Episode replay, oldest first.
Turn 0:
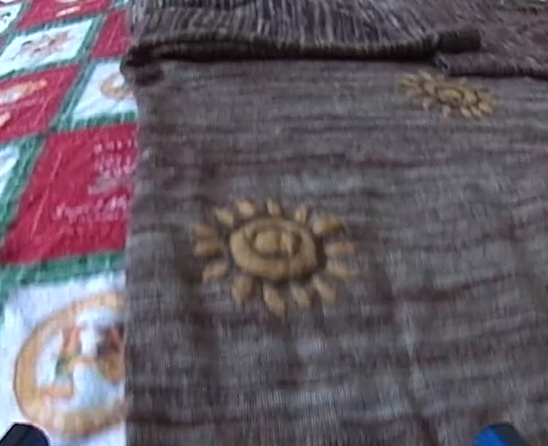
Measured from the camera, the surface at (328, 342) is 6 inches away.
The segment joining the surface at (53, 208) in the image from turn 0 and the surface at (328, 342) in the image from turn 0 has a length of 5 inches.
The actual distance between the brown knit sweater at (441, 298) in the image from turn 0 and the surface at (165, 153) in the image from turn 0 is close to 5 inches.
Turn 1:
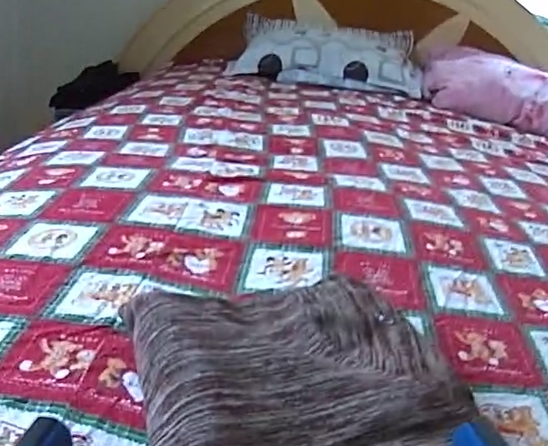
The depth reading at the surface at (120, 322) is 16 inches.
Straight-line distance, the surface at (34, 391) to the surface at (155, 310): 4 inches.
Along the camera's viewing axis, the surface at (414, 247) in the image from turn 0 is 7 inches out.
